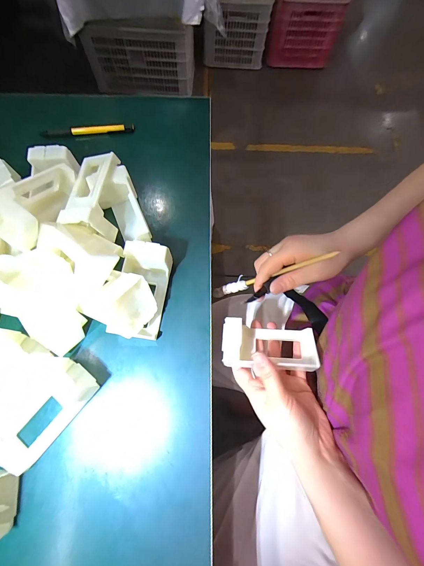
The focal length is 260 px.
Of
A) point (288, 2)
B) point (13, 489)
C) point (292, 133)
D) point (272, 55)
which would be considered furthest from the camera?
point (292, 133)

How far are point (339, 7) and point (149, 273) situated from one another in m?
1.877

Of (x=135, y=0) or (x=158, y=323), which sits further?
(x=135, y=0)

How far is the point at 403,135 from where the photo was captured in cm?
164.7

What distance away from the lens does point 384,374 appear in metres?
0.205

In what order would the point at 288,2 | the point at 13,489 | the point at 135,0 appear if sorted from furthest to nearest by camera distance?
the point at 288,2, the point at 135,0, the point at 13,489

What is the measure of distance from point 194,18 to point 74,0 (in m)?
0.489

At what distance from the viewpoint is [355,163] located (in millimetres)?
1416

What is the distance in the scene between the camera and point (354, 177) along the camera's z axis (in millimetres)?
1391

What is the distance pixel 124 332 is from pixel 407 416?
0.266 metres

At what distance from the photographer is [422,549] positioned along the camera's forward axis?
170 millimetres

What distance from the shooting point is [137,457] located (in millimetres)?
289

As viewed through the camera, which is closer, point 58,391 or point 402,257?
point 402,257

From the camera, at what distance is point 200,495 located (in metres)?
0.281

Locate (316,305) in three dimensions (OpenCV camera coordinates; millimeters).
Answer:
(162, 34, 411)

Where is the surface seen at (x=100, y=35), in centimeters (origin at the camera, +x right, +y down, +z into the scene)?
(-46.0, -101.9, 109.3)

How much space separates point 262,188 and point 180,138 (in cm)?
105.5

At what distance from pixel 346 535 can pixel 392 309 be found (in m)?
0.203

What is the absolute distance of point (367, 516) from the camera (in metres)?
0.233

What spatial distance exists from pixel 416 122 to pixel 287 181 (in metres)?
0.994

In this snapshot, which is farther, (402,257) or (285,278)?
(285,278)

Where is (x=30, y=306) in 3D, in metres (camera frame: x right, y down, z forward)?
(-0.202, 0.027, 0.294)

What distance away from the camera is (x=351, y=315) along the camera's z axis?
0.246m
